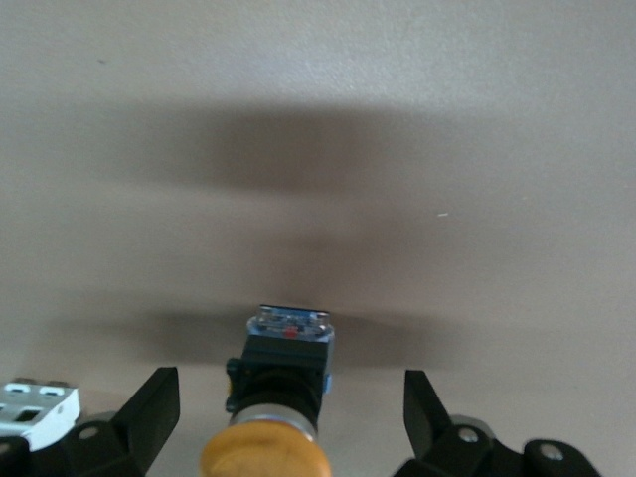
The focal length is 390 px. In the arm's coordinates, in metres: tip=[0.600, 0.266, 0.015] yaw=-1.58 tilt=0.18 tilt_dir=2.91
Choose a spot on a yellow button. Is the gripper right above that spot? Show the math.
Yellow button: at (277, 397)
Going straight down, the gripper lands at: (299, 352)
Error right in the picture ≈ -0.001 m
Error up in the picture ≈ 0.022 m, after correcting for the viewing angle (in raw pixels, the point is below the landing spot)
Picture right, in the arm's axes = (cos(yaw), sin(yaw)) = (cos(-1.58), sin(-1.58)) = (-0.009, -1.000)
Picture up, in the arm's axes = (-sin(yaw), cos(yaw)) = (1.000, -0.009)
Move = error right × picture right + error up × picture up = -0.001 × (-0.009, -1.000) + 0.022 × (1.000, -0.009) = (0.022, 0.001) m
Goal = tip + move = (0.600, 0.266) + (0.022, 0.001) = (0.622, 0.267) m
Length of the move = √(0.022² + 0.001²) = 0.022 m
Lined up (within 0.02 m)? 0.022 ≥ 0.02, so no
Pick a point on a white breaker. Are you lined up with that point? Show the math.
White breaker: at (34, 401)
Going straight down, the gripper lands at: (299, 352)
Error right in the picture ≈ -0.126 m
Error up in the picture ≈ -0.019 m
Picture right, in the arm's axes = (cos(yaw), sin(yaw)) = (cos(-1.58), sin(-1.58)) = (-0.009, -1.000)
Picture up, in the arm's axes = (-sin(yaw), cos(yaw)) = (1.000, -0.009)
Move = error right × picture right + error up × picture up = -0.126 × (-0.009, -1.000) + (-0.019) × (1.000, -0.009) = (-0.018, 0.126) m
Goal = tip + move = (0.600, 0.266) + (-0.018, 0.126) = (0.582, 0.392) m
Length of the move = √((-0.018)² + 0.126²) = 0.127 m
Lined up (within 0.02 m)? 0.127 ≥ 0.02, so no
